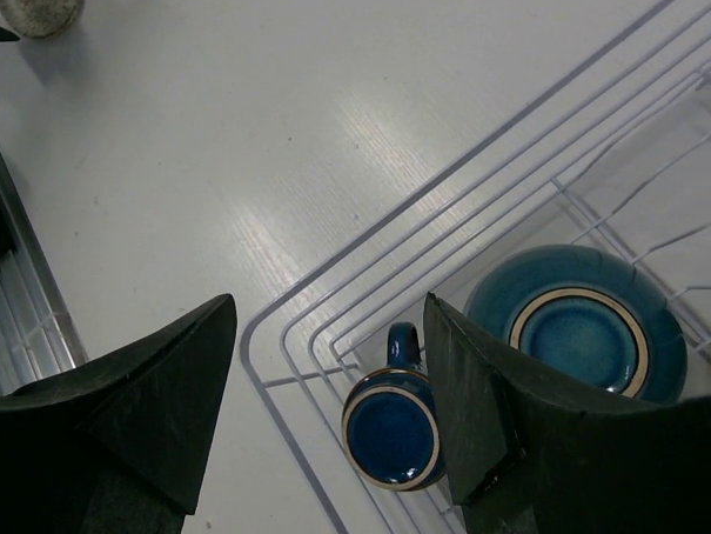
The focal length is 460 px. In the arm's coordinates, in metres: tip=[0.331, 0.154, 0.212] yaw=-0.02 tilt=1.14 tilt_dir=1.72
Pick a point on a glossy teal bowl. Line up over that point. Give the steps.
Glossy teal bowl: pixel (574, 307)
Where the gripper would land: (413, 331)
Offset right in the picture ≈ 0.085 m
Offset up in the picture ≈ 0.009 m
Picture right, in the arm's axes = (cos(yaw), sin(yaw)) = (cos(-0.02), sin(-0.02)) = (1.000, -0.020)
Picture up, in the arm's axes = (-sin(yaw), cos(yaw)) = (0.020, 1.000)
Move = offset right * picture right + offset up * picture up = 0.085 * (1.000, -0.020) + 0.009 * (0.020, 1.000) = (0.085, 0.007) m
Goal = tip + move = (0.331, 0.154) + (0.085, 0.007) = (0.416, 0.161) m
Length of the move = sqrt(0.085^2 + 0.007^2) = 0.085 m
Lined up before moving (within 0.02 m)? 0.085 >= 0.02, so no
